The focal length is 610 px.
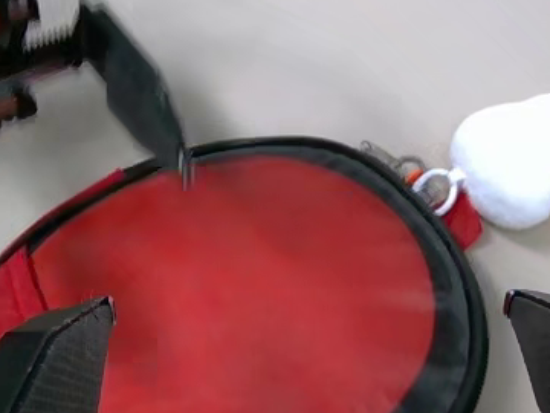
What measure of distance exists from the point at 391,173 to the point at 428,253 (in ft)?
0.12

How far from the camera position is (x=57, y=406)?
0.07 m

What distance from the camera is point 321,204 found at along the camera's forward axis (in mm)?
238

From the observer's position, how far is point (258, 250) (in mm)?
227

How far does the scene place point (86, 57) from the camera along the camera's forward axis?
0.23 meters

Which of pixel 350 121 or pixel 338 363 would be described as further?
pixel 350 121

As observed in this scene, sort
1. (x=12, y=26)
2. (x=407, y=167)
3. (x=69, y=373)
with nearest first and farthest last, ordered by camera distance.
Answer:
(x=69, y=373) → (x=12, y=26) → (x=407, y=167)

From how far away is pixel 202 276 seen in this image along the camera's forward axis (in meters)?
0.22

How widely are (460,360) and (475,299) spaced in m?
0.03

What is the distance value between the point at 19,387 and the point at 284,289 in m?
0.16

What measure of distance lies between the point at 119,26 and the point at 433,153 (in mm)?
148

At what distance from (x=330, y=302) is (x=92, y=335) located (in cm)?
13.3

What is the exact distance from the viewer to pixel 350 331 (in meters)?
0.21

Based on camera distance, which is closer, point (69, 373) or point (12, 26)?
point (69, 373)

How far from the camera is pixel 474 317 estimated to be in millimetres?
206

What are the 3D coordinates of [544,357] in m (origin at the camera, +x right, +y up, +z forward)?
(0.042, -0.023, 0.093)

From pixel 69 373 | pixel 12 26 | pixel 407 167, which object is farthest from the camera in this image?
pixel 407 167

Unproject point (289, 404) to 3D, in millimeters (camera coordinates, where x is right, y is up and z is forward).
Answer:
(5, -64, 190)

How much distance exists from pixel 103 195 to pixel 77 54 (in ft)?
0.18

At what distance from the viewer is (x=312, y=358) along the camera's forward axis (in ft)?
0.66

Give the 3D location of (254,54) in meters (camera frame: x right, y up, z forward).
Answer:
(-0.012, 0.082, 0.337)

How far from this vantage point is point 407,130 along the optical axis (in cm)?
29.4
